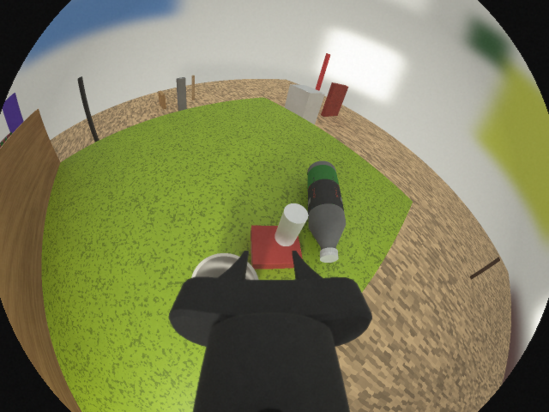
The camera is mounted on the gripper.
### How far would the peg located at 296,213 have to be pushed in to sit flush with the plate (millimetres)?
67

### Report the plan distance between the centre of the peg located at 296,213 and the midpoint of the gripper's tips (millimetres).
82

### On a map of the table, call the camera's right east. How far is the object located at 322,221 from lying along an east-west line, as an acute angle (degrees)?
83

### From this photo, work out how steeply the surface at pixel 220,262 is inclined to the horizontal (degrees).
90

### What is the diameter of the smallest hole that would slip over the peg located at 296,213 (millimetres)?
35

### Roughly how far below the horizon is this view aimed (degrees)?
49

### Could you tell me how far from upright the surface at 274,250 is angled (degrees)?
90

